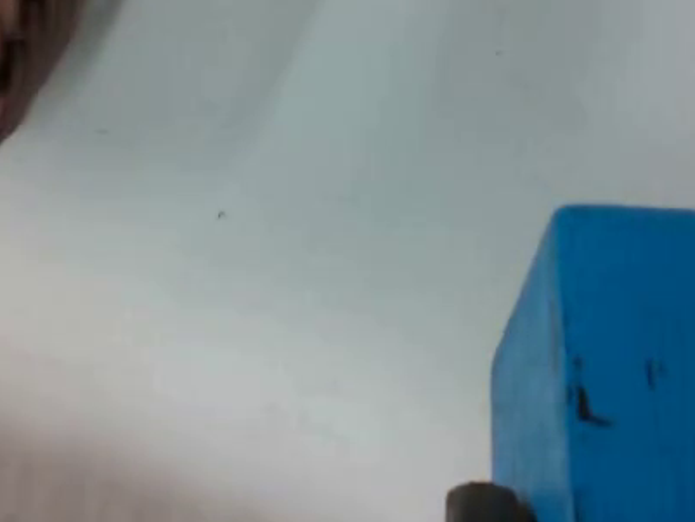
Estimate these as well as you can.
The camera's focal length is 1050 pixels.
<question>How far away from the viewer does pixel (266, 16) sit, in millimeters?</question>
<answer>306 mm</answer>
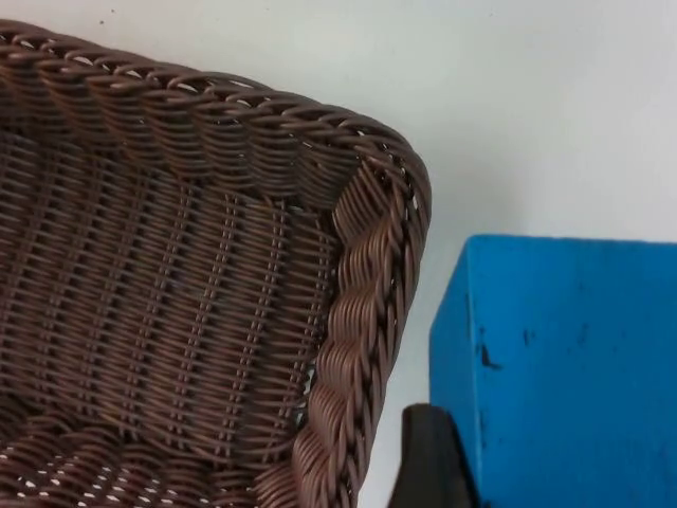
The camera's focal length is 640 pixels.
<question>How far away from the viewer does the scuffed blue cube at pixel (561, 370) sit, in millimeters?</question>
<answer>91 mm</answer>
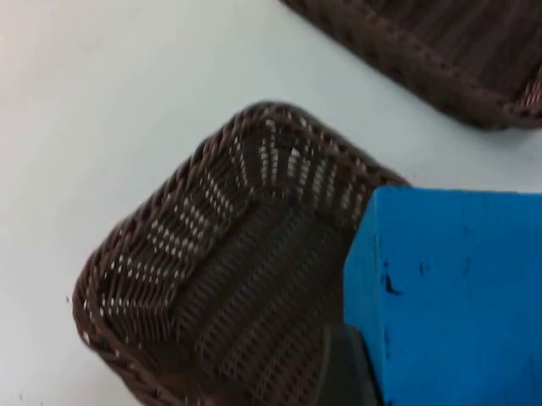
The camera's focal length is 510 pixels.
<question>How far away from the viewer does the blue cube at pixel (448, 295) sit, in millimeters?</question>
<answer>90 mm</answer>
